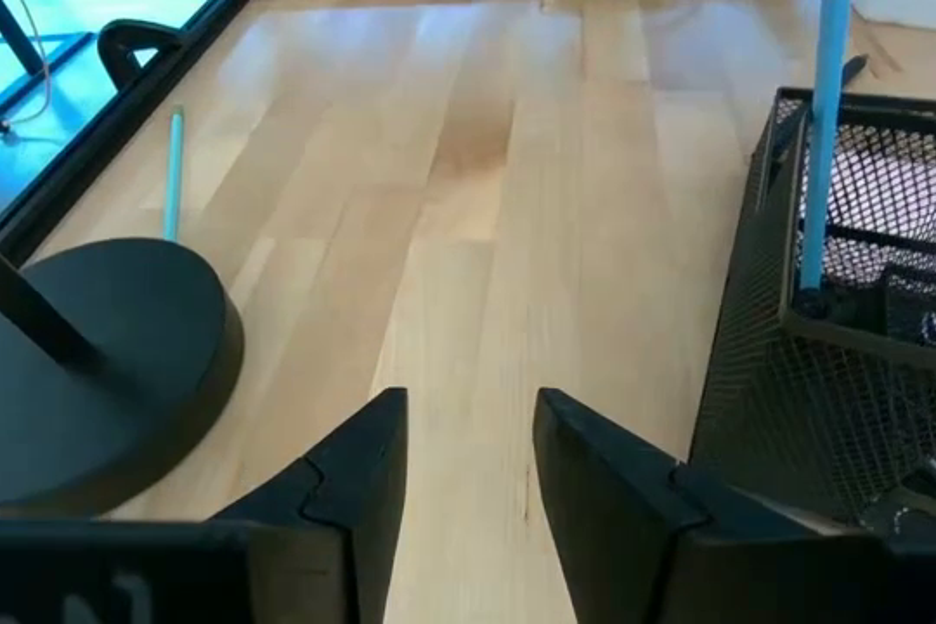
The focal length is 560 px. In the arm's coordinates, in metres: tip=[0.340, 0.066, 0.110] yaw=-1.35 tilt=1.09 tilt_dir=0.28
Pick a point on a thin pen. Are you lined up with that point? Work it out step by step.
Thin pen: at (819, 156)
Spot straight below the gripper: (489, 601)
Error right in the image ≈ 0.128 m
Error up in the image ≈ 0.114 m
Image right, in the arm's axes = (cos(yaw), sin(yaw)) = (cos(-1.35), sin(-1.35)) = (0.219, -0.976)
Image up, in the arm's axes = (-sin(yaw), cos(yaw)) = (0.976, 0.219)
Move = error right × image right + error up × image up = 0.128 × (0.219, -0.976) + 0.114 × (0.976, 0.219) = (0.139, -0.100) m
Target = tip + move = (0.340, 0.066) + (0.139, -0.100) = (0.479, -0.034) m
Distance to move = √(0.139² + (-0.100)²) = 0.171 m
Lined up (within 0.02 m)? 0.171 ≥ 0.02, so no
